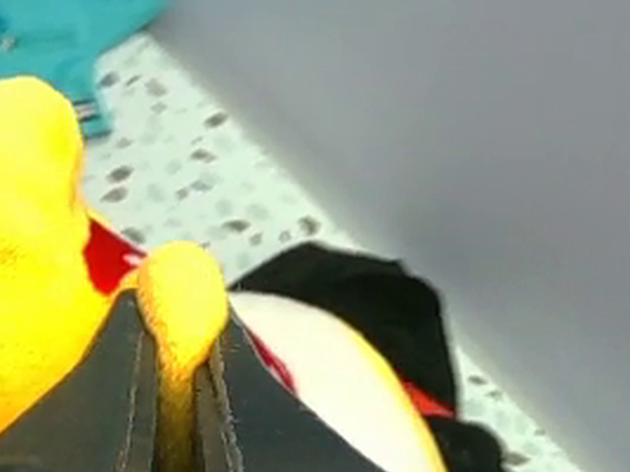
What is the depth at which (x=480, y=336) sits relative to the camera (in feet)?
2.672

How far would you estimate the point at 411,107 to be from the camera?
2.484ft

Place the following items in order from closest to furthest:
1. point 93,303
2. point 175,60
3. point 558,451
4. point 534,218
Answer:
point 93,303
point 534,218
point 558,451
point 175,60

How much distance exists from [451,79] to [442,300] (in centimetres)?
17.1

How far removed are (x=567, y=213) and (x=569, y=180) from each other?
2.8 cm

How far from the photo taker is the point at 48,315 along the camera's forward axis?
140 millimetres

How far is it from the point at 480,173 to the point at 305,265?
154 millimetres

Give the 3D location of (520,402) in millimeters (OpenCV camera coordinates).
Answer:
(167, 137, 801)

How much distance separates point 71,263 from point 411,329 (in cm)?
62.3

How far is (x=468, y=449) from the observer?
0.669 metres

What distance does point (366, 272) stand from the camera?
0.749 meters

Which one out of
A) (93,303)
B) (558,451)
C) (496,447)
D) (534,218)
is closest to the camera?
(93,303)

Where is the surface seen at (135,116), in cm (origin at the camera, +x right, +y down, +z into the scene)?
(-15.6, -10.4, 79.5)

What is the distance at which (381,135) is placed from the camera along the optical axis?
0.788 meters

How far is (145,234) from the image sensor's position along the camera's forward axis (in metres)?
0.729

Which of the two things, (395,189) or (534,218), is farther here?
(395,189)

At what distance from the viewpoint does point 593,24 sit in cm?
64.1

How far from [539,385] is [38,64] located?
496mm

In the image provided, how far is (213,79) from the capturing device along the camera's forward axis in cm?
85.8

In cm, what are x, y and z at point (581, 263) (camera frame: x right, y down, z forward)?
(19.8, 2.0, 73.2)

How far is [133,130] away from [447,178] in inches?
10.41

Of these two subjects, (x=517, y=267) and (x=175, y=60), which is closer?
(x=517, y=267)
